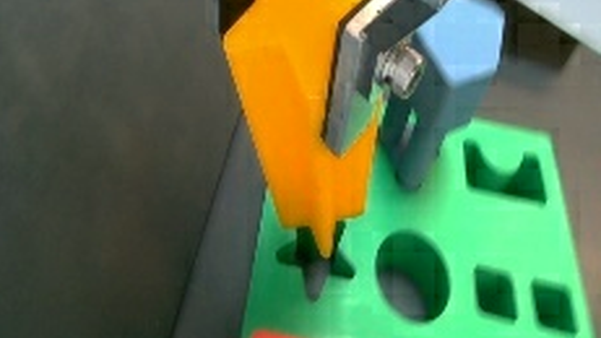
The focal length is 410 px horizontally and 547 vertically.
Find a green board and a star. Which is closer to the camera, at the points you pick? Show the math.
Green board: at (487, 243), depth ≈ 29.9 cm
Star: at (279, 53), depth ≈ 13.0 cm
Compare the depths: 13.0 < 29.9
Closer to the camera: star
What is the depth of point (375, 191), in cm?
31.8
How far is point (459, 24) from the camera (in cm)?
25.3
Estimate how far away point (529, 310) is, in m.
0.277
